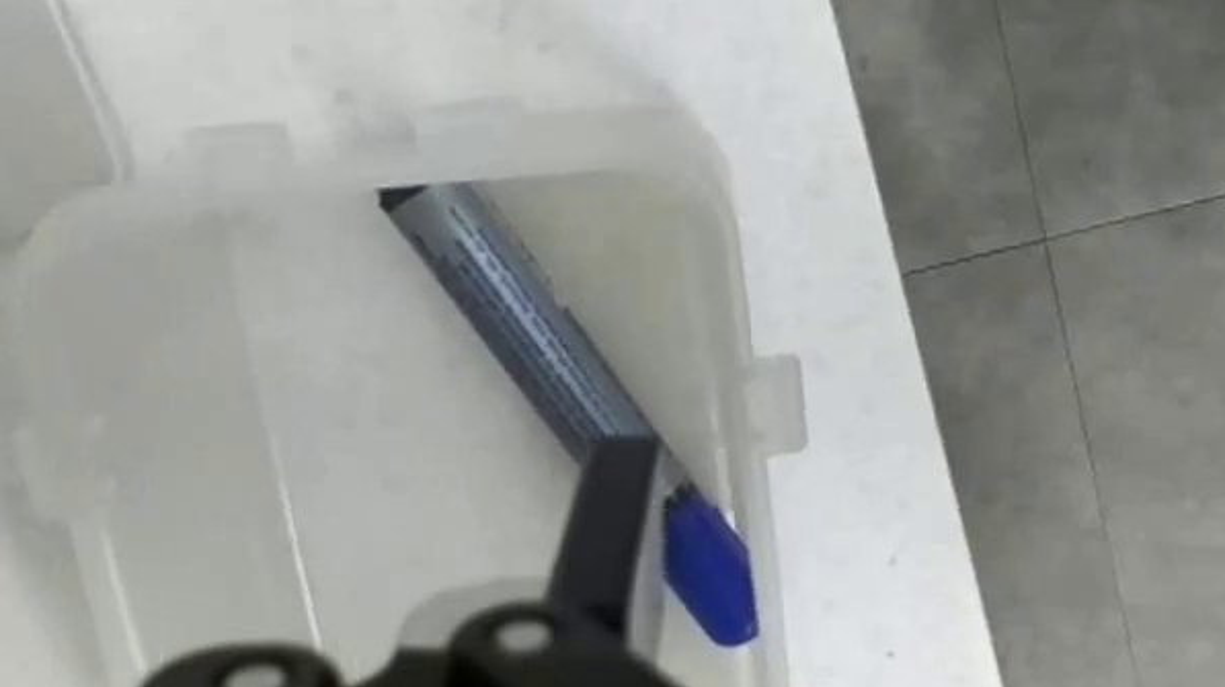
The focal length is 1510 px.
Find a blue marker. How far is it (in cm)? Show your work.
Location: (460, 238)
Edge pixels: (422, 187), (757, 631)
Size in pixels = sqrt((757 - 422)**2 + (631 - 187)**2) = 556 px
Actual size ~ 12.0 cm
Distance = focal length * actual size / size in pixels = 1510 * 12.0 / 556 = 32.6 cm
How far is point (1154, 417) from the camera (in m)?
1.27
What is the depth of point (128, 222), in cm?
32.3
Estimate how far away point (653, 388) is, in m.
0.33
